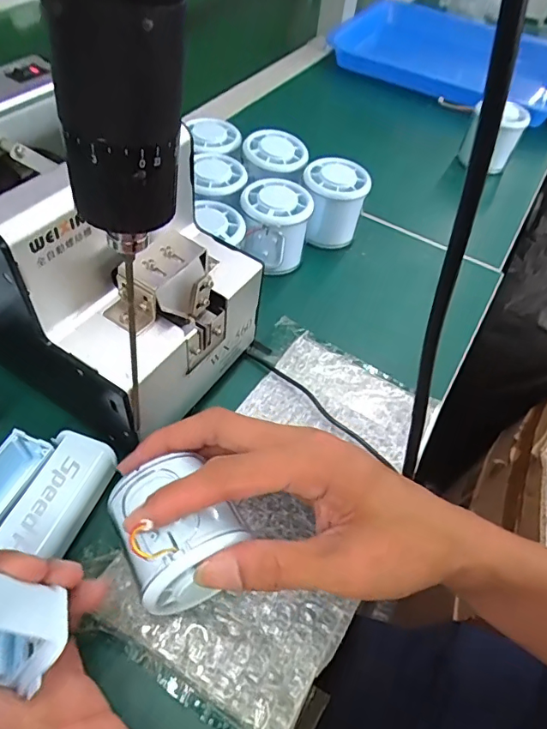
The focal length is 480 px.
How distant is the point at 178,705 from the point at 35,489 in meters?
0.128

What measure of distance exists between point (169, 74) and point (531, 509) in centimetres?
57.8

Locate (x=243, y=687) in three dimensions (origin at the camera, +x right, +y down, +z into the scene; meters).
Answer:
(-0.015, 0.154, 0.231)

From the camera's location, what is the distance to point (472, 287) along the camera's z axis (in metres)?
0.460

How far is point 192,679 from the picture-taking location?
232 millimetres

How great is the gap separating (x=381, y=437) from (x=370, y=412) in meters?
0.019

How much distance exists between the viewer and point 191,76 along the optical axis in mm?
1083

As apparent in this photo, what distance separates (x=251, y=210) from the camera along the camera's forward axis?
1.221ft

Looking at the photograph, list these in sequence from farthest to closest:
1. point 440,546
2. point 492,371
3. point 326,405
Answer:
1. point 492,371
2. point 326,405
3. point 440,546

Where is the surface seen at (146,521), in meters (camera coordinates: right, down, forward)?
(-0.055, 0.067, 0.208)

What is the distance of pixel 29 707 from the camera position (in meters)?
0.177

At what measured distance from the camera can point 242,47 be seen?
3.333 ft

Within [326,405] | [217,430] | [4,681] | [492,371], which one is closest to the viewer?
[4,681]

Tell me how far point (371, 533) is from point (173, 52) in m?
0.190

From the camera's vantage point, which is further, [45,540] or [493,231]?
[493,231]

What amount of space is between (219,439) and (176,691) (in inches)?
4.73

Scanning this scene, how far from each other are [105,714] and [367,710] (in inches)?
10.45

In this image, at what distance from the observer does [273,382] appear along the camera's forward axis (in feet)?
1.122

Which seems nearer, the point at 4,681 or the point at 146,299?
the point at 4,681

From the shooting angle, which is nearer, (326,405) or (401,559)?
(401,559)

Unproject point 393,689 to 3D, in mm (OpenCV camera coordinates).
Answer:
(95, 256, 382)

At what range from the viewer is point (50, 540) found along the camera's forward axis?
0.244m

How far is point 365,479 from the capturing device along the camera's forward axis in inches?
8.59
